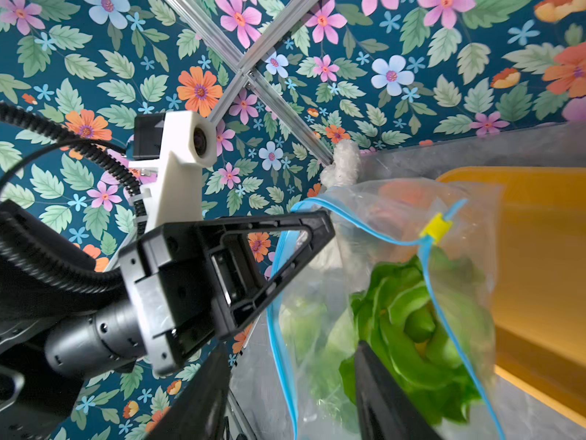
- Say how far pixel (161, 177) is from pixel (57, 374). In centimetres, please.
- approximately 13.8 cm
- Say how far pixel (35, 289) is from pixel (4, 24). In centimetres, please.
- approximately 62.5 cm
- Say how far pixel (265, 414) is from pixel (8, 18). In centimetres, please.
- approximately 89.2 cm
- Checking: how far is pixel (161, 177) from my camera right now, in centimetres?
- approximately 14.5 cm
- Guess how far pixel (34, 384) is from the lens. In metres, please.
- approximately 0.146 m
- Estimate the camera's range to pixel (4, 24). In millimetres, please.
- approximately 432 mm
